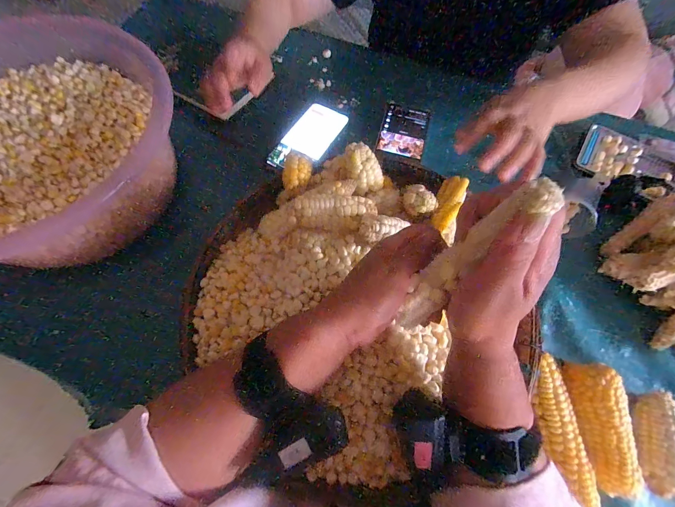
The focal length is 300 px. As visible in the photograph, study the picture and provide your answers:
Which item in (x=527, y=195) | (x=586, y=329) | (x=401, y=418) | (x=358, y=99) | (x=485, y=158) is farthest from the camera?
(x=358, y=99)

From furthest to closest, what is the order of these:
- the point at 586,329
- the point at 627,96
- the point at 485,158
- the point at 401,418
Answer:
the point at 627,96
the point at 586,329
the point at 485,158
the point at 401,418

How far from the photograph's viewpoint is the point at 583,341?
37.0 cm

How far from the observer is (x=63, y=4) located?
0.592 m

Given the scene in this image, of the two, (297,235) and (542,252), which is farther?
(297,235)

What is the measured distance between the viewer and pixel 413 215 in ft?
1.122

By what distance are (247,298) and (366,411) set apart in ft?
0.529

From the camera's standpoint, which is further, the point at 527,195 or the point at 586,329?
the point at 586,329

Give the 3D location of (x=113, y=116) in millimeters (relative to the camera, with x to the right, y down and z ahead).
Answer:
(-287, -175, 382)

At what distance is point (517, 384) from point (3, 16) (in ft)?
2.909

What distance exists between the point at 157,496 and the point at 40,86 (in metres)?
0.510

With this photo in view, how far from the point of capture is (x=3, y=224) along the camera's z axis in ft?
1.050

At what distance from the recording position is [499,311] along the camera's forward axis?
17.7 cm

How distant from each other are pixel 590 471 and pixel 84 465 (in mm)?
429

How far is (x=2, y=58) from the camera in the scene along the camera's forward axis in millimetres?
512

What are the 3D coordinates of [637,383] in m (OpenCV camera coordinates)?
(0.364, 0.157, 0.362)

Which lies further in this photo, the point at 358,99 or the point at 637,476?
the point at 358,99

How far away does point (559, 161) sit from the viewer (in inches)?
19.22

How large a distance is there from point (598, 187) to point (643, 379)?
0.262 m

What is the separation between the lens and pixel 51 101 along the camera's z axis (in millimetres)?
391

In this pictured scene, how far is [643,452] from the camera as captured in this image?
1.006 ft

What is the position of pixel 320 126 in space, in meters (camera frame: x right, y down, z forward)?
(-0.028, -0.213, 0.501)

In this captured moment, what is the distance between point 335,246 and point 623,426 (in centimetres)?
34.0
